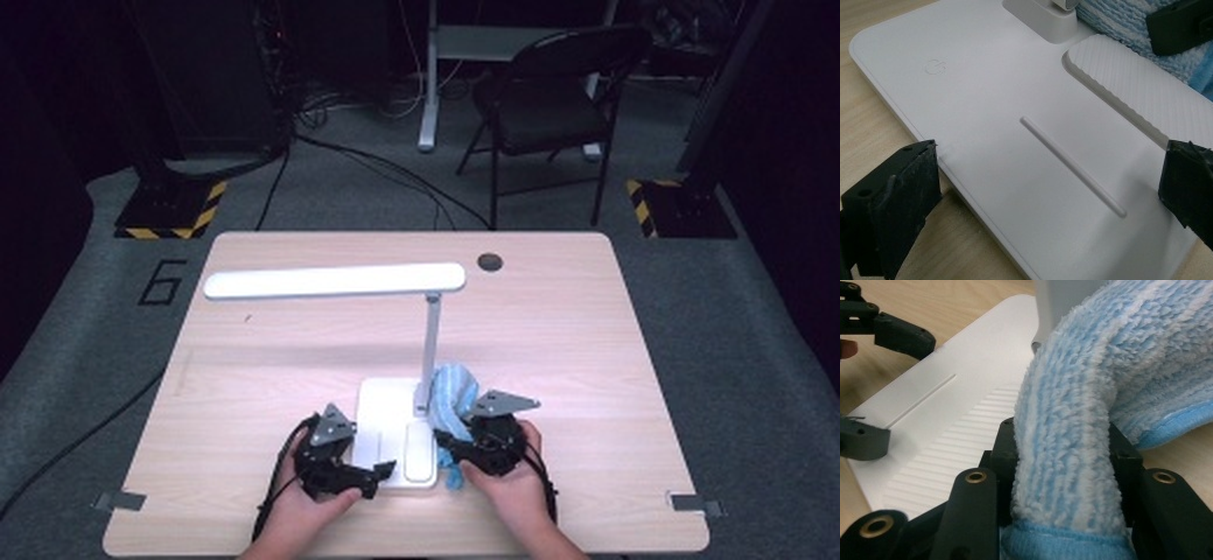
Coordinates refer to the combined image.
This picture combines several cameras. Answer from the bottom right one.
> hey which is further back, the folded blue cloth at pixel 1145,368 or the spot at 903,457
spot at 903,457
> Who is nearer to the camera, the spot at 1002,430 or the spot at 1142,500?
spot at 1142,500
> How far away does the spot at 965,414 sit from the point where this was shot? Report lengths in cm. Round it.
14
